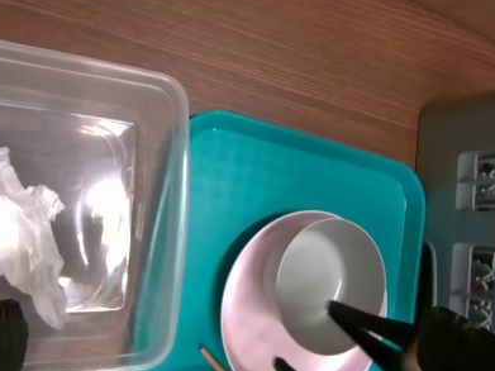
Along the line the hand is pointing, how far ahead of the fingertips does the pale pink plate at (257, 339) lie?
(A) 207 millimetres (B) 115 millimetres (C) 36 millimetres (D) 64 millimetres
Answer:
(A) 207 millimetres
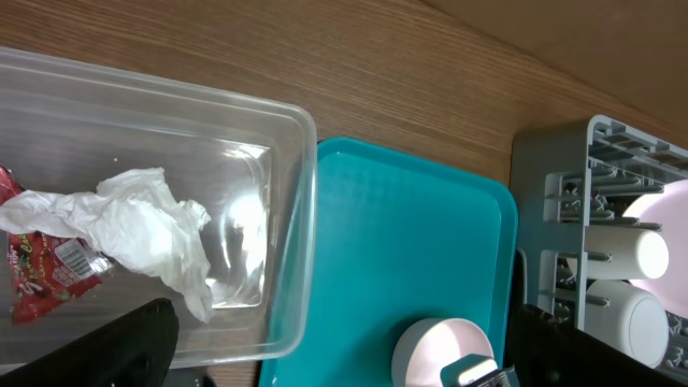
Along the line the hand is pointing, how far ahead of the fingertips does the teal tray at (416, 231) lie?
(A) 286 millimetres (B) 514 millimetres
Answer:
(A) 286 millimetres
